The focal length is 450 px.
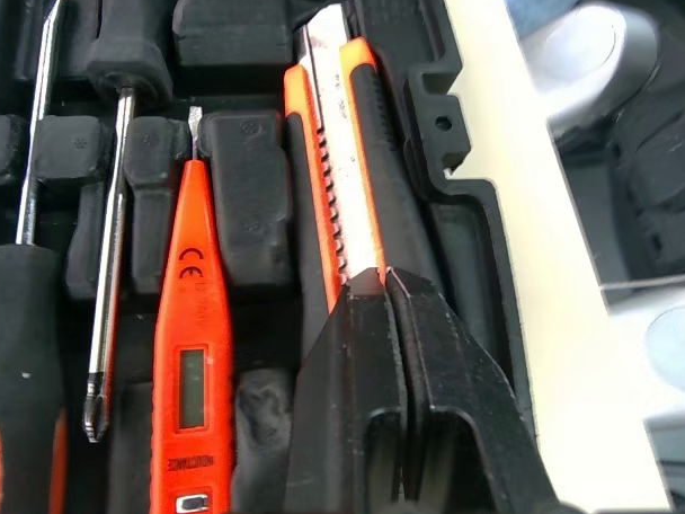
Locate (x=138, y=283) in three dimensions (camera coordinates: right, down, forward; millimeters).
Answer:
(-50, 7, 110)

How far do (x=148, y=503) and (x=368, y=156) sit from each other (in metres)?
0.099

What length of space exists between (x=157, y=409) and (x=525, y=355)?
0.084 metres

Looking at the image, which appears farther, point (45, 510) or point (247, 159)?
point (247, 159)

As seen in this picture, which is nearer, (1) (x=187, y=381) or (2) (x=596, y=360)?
(1) (x=187, y=381)

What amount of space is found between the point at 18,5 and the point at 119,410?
127mm

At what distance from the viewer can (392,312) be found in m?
0.082

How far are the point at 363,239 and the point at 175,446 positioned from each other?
2.53 inches

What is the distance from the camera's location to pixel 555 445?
12.4 cm

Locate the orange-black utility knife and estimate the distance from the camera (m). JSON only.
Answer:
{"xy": [345, 159], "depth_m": 0.124}

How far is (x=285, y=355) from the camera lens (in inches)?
4.51

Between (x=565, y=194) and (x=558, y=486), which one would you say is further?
(x=565, y=194)

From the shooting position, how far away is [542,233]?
0.481 feet

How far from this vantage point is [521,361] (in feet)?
0.335

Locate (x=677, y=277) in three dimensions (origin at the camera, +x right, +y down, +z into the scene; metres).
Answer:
(0.215, 0.013, 0.281)

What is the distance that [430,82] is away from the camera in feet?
0.427

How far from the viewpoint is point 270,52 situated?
13.8 centimetres

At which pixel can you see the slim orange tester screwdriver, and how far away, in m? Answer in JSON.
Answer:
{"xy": [190, 361], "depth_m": 0.101}

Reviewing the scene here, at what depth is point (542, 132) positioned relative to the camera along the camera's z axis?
16.2cm
